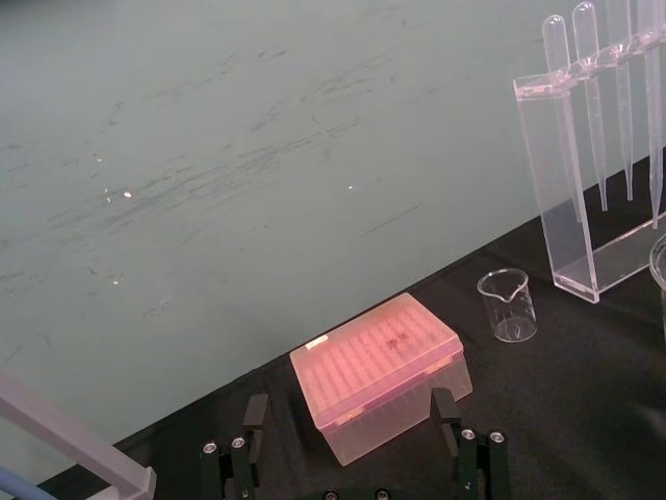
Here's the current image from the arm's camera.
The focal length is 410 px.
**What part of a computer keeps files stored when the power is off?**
The hard drive or SSD

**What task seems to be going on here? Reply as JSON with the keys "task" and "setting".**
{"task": "reaching for or handling a box with a gripper", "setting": "lab-style table"}

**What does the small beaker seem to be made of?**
Clear glass or plastic

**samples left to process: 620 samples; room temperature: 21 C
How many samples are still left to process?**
620 samples

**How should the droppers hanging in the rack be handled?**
Gently, lifting them straight up

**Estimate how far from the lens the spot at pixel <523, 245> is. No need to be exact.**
About 45 cm.

